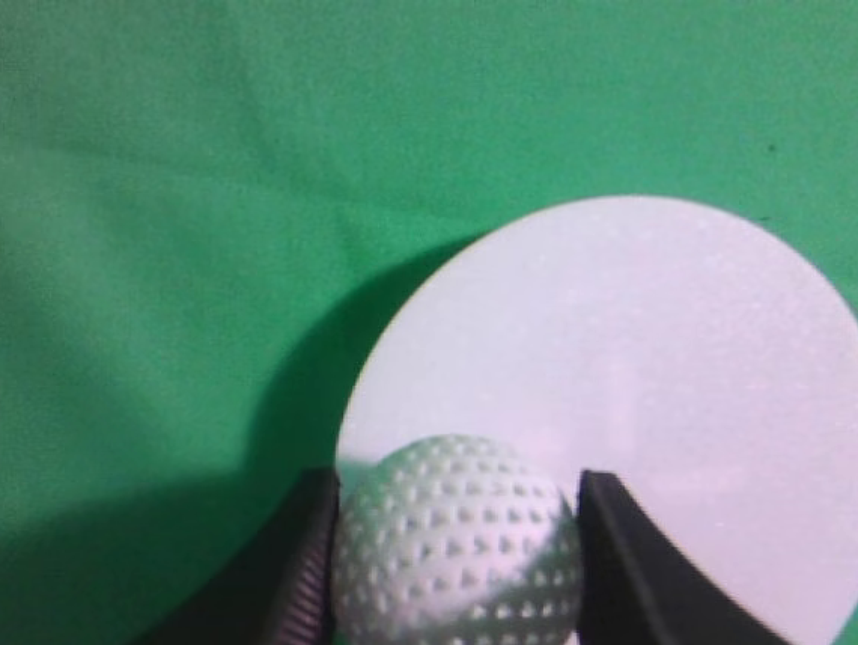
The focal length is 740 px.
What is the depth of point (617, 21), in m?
0.17
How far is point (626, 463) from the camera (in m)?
0.16
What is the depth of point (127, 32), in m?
0.17
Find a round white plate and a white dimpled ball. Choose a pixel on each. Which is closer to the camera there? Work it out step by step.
Round white plate: pixel (638, 338), depth ≈ 15.8 cm
White dimpled ball: pixel (458, 573), depth ≈ 9.8 cm
Compare the depths: 9.8 < 15.8
Closer to the camera: white dimpled ball
